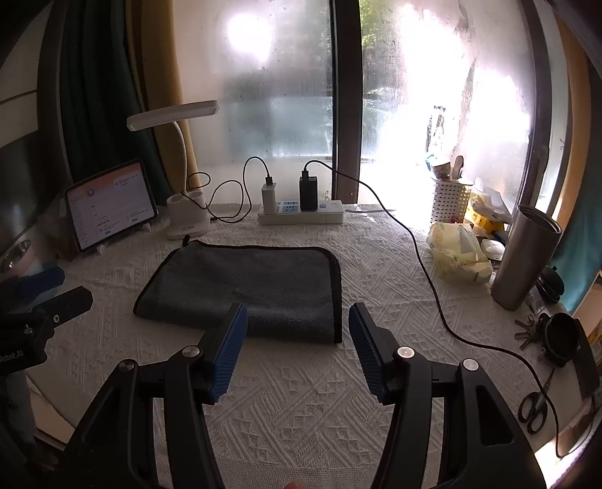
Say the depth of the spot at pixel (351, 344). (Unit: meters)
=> 0.254
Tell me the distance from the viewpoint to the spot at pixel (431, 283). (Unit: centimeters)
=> 32.4
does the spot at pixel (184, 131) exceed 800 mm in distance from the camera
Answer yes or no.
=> no
